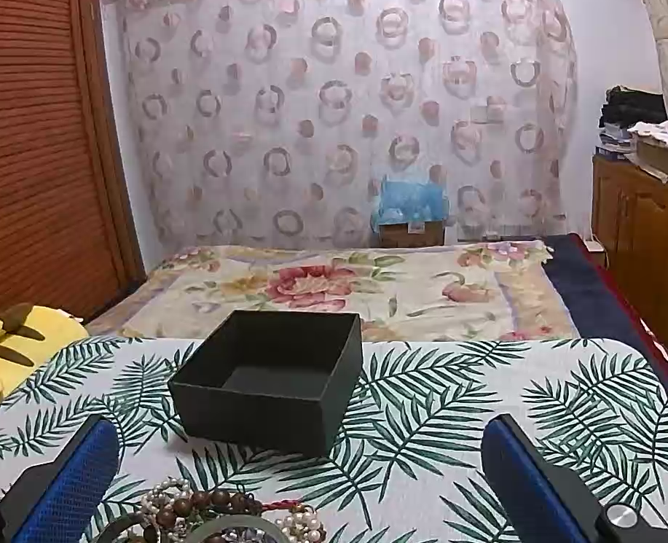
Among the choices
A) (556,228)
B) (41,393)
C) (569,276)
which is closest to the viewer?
(41,393)

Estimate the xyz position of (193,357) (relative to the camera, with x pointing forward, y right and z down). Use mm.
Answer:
(362, -119, 72)

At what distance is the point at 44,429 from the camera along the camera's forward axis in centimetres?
35.5

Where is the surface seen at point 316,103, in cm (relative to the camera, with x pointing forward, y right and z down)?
(210.9, -7.7, -82.7)

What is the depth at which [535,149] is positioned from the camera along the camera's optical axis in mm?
2006

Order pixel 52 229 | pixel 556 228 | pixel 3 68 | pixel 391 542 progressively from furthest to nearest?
pixel 556 228 > pixel 52 229 > pixel 3 68 > pixel 391 542

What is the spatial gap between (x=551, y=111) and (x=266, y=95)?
1.412 meters

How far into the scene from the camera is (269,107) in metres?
2.131

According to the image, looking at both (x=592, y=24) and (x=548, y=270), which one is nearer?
(x=548, y=270)

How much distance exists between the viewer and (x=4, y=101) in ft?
2.870

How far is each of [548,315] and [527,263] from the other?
34.0cm

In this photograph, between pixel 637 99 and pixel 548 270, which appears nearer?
pixel 548 270

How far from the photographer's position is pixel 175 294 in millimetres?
1281

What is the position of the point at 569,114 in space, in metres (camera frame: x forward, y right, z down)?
(1.942, 1.193, -0.799)

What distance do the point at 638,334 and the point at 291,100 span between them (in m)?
1.831

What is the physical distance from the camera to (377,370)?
415 millimetres

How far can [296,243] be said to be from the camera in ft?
7.757

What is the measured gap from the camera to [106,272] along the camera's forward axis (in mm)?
1361

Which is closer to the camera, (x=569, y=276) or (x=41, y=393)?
(x=41, y=393)

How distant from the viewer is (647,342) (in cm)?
85.0

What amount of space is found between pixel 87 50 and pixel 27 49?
0.297 m

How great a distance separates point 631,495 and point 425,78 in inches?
82.54

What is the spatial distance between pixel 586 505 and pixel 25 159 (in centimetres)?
131.3
